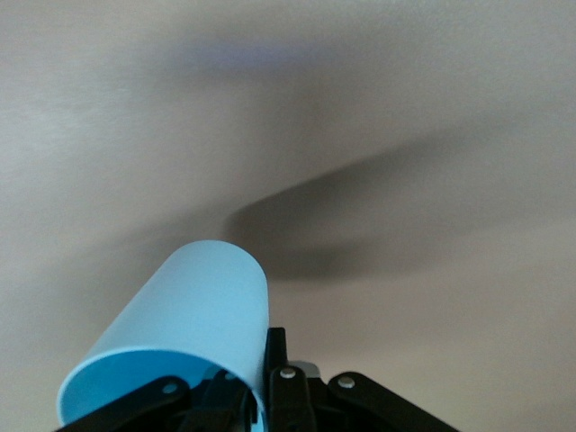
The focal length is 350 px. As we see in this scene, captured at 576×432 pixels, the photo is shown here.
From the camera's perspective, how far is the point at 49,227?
0.22m

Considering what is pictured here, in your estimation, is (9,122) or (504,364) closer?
(9,122)

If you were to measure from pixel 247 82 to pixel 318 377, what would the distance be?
129 millimetres

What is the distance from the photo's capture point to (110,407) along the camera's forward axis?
99 millimetres

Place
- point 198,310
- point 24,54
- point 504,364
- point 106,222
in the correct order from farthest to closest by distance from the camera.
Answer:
point 504,364, point 106,222, point 24,54, point 198,310

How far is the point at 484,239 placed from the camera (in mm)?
190

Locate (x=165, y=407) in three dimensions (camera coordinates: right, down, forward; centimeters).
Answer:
(-3.7, 5.6, 10.1)

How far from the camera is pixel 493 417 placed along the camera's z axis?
0.889 feet

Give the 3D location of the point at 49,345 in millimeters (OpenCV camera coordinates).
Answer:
(-198, 105, 284)

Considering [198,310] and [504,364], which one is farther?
[504,364]

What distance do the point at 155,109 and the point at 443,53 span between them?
0.14 meters

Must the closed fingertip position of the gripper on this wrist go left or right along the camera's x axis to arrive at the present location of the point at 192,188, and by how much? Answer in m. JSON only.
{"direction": "left", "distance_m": 0.044}

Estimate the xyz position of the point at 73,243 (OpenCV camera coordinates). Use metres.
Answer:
(-0.141, 0.017, 0.224)

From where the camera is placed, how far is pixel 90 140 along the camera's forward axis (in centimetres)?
18.5

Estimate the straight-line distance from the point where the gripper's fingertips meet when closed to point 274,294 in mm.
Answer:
65

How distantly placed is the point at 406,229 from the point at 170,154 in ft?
0.44

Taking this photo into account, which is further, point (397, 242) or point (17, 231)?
point (17, 231)

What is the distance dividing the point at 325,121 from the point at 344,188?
37 millimetres

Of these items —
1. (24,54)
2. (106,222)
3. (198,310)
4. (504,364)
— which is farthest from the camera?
(504,364)

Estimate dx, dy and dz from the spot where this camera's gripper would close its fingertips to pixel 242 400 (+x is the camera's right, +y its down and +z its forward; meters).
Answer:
(-0.004, -0.004, -0.059)

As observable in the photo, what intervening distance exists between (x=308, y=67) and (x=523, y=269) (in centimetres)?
16.3

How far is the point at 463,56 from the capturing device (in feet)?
0.47

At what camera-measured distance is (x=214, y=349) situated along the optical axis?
0.406 feet

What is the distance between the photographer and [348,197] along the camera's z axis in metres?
0.19

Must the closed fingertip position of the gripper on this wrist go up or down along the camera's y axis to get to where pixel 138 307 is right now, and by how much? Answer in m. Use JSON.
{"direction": "up", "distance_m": 0.023}

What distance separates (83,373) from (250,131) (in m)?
0.13

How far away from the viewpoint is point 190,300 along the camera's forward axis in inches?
5.57
